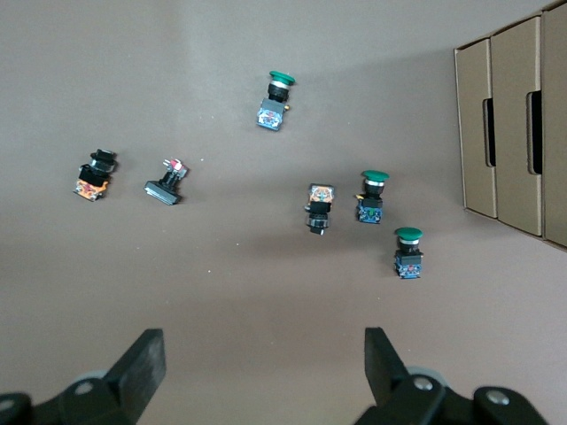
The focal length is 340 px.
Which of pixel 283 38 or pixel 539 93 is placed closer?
pixel 539 93

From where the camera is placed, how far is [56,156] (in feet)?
1.731

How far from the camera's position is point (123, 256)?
1.859ft

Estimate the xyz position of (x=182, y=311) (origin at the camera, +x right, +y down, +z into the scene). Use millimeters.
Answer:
(-179, 169, 591)

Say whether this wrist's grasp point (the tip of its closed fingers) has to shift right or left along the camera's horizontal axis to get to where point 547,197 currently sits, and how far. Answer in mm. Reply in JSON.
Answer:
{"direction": "right", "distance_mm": 292}

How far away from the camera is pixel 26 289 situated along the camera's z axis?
0.578 meters

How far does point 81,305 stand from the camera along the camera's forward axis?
0.586 m

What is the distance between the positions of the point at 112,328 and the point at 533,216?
655 mm

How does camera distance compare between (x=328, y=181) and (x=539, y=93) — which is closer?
(x=539, y=93)

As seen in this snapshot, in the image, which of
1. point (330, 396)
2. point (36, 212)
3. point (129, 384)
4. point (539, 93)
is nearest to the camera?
point (129, 384)

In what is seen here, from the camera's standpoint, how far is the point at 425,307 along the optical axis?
0.598 m

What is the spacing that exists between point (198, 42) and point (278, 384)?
23.28 inches

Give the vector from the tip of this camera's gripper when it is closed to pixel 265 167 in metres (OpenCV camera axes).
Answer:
(-0.021, -0.132, 0.373)

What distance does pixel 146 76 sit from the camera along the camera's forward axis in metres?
0.504

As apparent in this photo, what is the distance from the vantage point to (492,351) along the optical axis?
0.620 meters

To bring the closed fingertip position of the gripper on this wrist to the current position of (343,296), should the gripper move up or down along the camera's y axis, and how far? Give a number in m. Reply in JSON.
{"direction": "down", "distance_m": 0.082}

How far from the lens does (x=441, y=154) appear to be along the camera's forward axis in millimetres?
537

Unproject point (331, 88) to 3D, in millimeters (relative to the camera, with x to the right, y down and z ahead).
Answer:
(69, -187, 512)

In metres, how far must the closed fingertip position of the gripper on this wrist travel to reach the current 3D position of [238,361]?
0.503

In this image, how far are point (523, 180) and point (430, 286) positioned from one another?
0.826 feet

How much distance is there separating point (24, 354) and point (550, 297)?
93.8 centimetres

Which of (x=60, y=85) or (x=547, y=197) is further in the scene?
(x=60, y=85)

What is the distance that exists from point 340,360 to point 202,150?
0.439 meters

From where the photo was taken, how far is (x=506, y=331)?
612 mm

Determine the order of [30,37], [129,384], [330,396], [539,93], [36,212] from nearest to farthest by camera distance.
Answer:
[129,384] → [539,93] → [30,37] → [36,212] → [330,396]

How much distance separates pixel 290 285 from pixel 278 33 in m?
0.394

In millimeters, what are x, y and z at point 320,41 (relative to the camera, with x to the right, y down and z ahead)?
(50, -252, 496)
